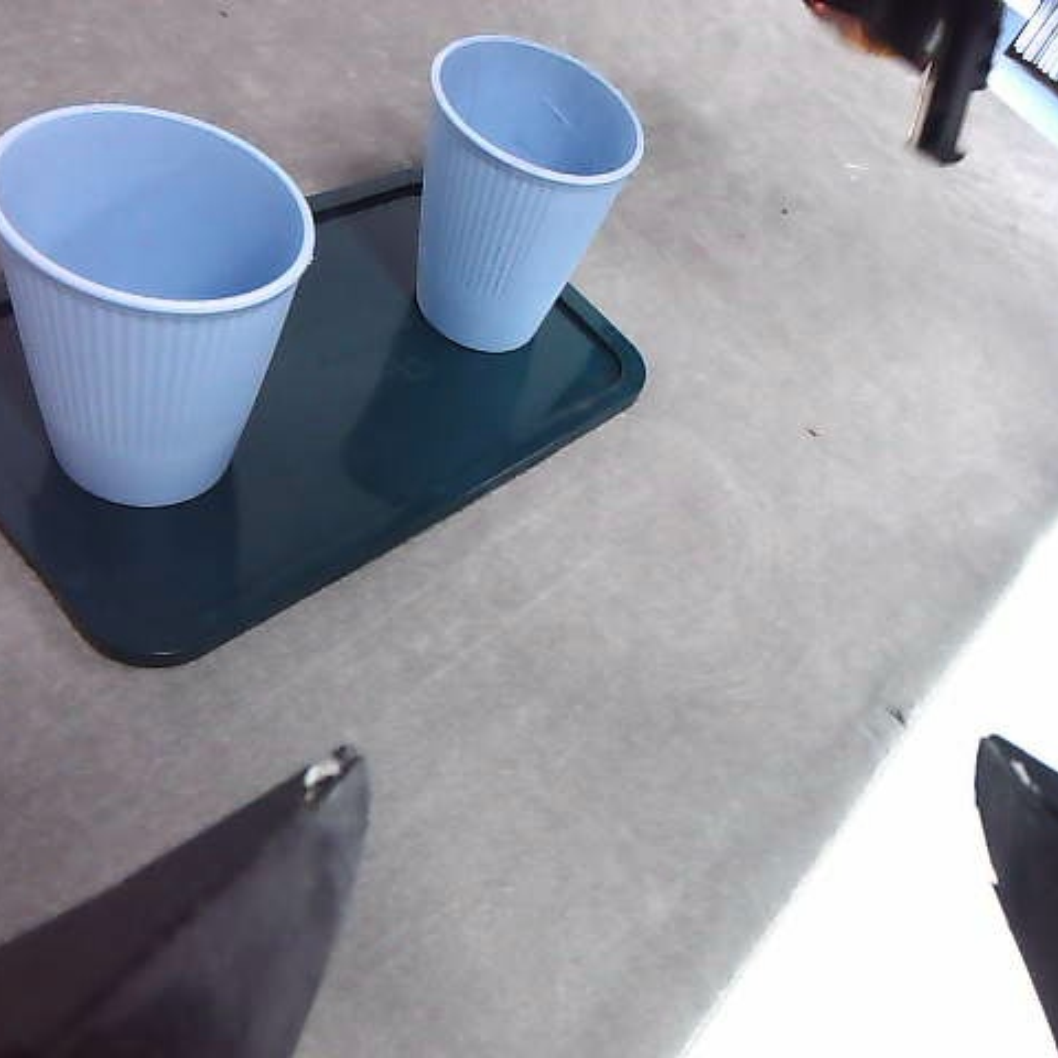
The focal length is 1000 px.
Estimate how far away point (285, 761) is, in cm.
31.7
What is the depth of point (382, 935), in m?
0.30
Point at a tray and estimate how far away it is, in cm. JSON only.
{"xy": [384, 424], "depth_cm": 40.2}
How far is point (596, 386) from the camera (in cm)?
46.5
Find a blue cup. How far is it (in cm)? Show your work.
Position in the image: (536, 142)
Endpoints: (518, 345), (542, 46)
Span in pixels = √((542 - 518)² + (345 - 46)²) = 300 px
Real span ≈ 12.2 cm
Depth = focal length · real span / span in pixels = 1000 · 12.2 / 300 = 40.7 cm
